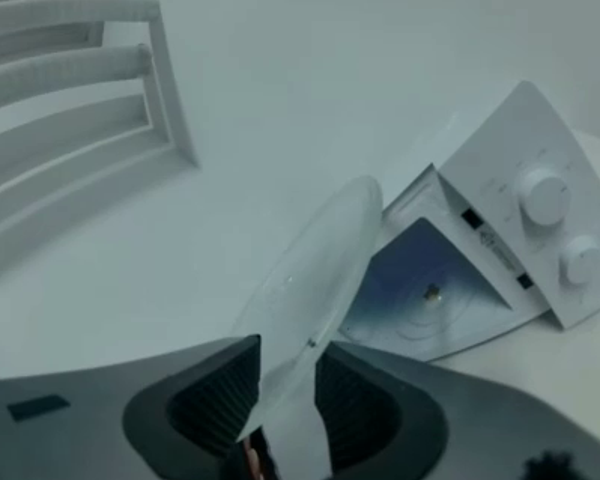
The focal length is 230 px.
<question>Locate the cavity floor with one point.</question>
<answer>(426, 292)</answer>
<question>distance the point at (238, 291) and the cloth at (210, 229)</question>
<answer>Not found.</answer>
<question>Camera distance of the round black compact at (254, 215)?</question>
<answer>Not in the image.</answer>
